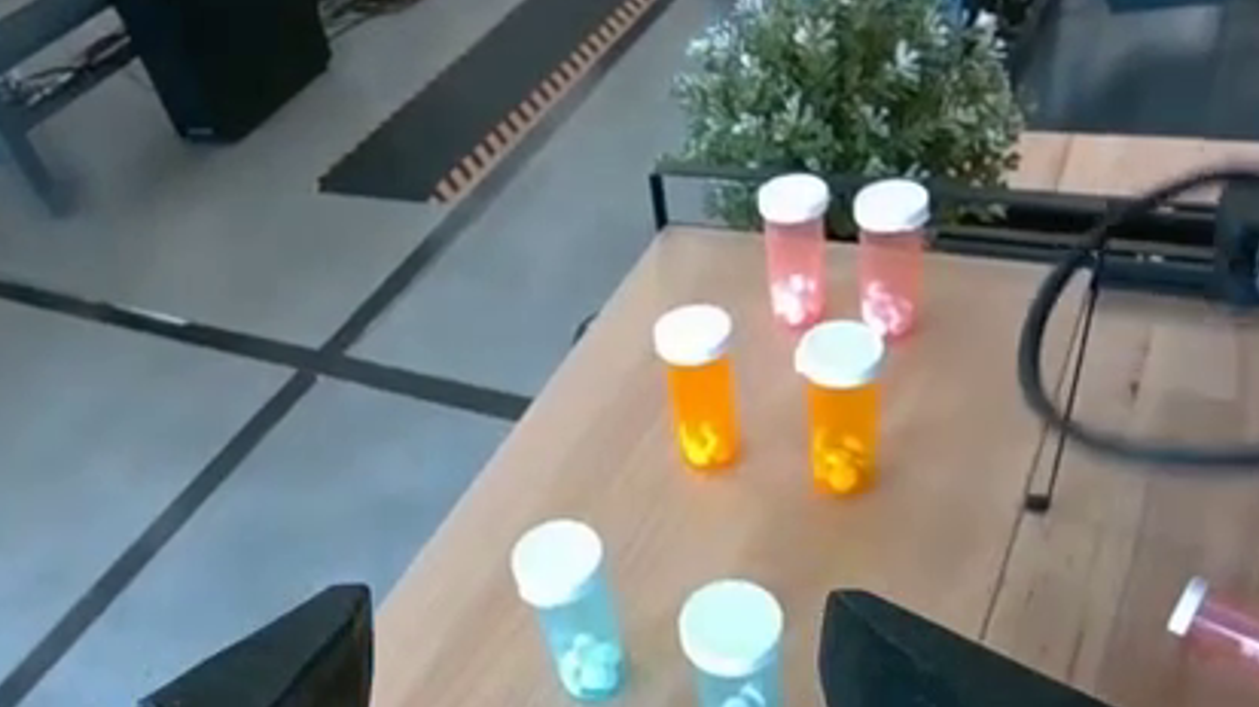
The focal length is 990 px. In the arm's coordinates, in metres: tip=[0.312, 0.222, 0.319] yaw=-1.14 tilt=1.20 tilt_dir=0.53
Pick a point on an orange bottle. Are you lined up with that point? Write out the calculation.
Orange bottle: pixel (693, 330)
Spot straight below the gripper: below the image
Offset right in the image ≈ 0.020 m
Offset up in the image ≈ 0.219 m
Image right, in the arm's axes = (cos(yaw), sin(yaw)) = (cos(-1.14), sin(-1.14)) = (0.418, -0.909)
Image up, in the arm's axes = (-sin(yaw), cos(yaw)) = (0.909, 0.418)
Move = offset right * image right + offset up * image up = 0.020 * (0.418, -0.909) + 0.219 * (0.909, 0.418) = (0.207, 0.073) m
Target = tip + move = (0.312, 0.222) + (0.207, 0.073) = (0.519, 0.295) m
Length of the move = sqrt(0.207^2 + 0.073^2) = 0.219 m
Lined up (within 0.02 m)? 0.219 >= 0.02, so no
